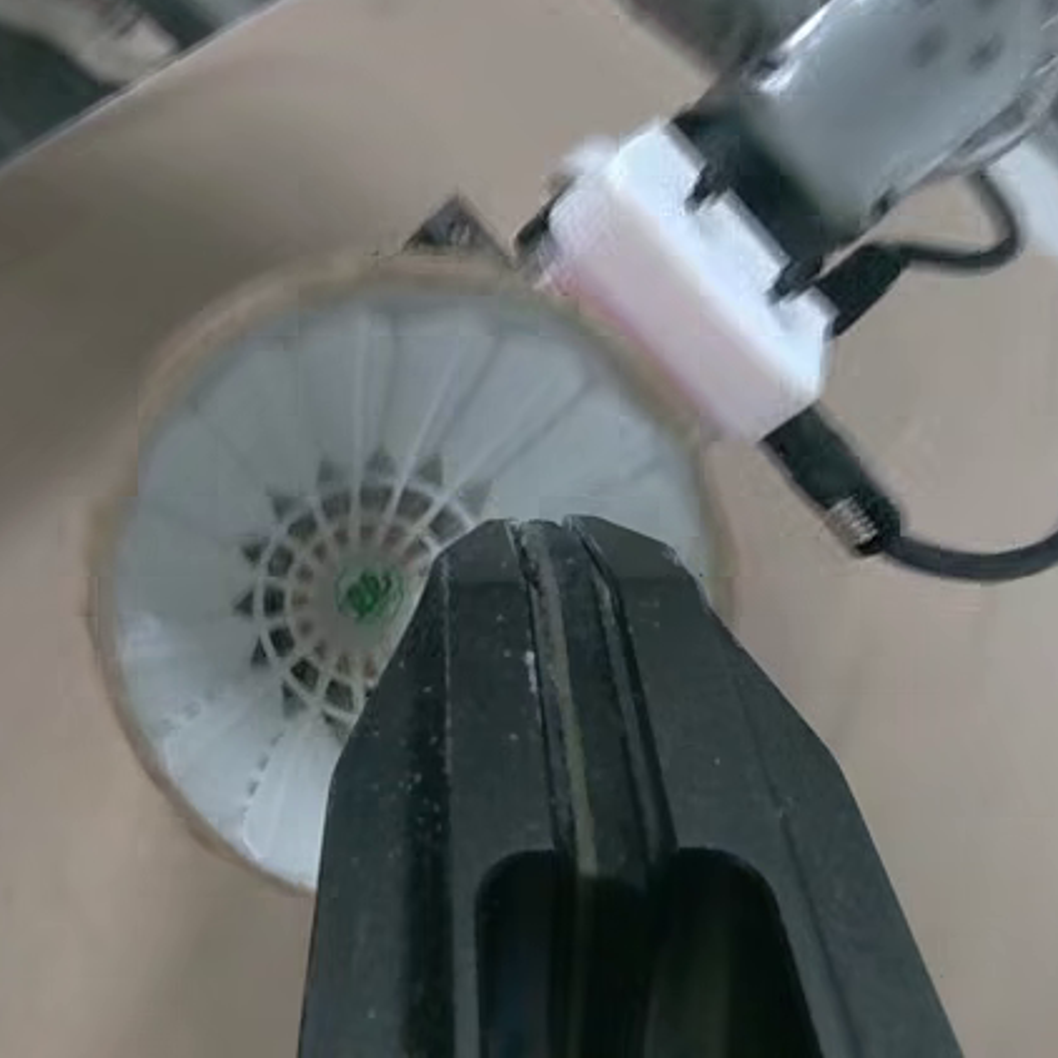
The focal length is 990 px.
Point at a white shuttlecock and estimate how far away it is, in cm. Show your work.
Location: (334, 507)
Endpoints: (112, 702), (620, 348)
Size in pixels = √((620 - 112)² + (702 - 348)²) = 619 px
True size ≈ 7.5 cm
Distance from the camera = focal length × true size / size in pixels = 990 × 7.5 / 619 = 12.0 cm
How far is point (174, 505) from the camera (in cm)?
12.0
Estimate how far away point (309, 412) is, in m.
0.124
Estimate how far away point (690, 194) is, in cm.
12.8
